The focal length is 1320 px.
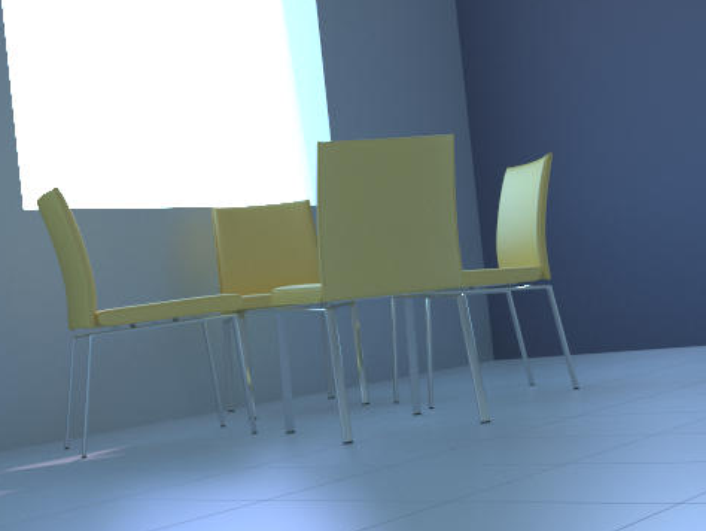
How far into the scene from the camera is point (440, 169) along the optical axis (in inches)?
125

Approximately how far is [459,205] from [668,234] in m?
0.96

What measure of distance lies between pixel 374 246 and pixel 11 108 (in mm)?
1510

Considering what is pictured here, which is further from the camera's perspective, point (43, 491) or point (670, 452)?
point (43, 491)

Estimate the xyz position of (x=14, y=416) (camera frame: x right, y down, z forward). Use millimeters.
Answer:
(-1003, 449, 3972)

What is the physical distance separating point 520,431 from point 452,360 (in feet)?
9.21

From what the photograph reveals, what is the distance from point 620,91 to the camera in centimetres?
548

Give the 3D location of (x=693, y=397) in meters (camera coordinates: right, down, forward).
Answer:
(0.84, 0.33, 3.22)

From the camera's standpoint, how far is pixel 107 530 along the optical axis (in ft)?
7.00

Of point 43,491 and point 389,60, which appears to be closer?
point 43,491

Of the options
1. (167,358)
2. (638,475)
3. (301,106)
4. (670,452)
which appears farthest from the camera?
(301,106)

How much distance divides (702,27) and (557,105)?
723 mm

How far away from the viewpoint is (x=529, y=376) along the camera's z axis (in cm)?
418

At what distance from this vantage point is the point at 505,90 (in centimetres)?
584

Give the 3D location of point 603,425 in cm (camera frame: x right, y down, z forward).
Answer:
(54, 35, 282)

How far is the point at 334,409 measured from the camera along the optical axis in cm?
412

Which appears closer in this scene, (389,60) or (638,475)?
(638,475)

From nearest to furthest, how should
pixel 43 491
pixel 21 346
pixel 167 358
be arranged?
pixel 43 491, pixel 21 346, pixel 167 358

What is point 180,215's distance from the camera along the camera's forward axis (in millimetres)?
4564

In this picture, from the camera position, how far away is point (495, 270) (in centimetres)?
380

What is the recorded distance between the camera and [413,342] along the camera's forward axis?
3.57 m

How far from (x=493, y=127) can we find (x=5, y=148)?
2.50 m

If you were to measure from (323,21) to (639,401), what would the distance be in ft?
8.30
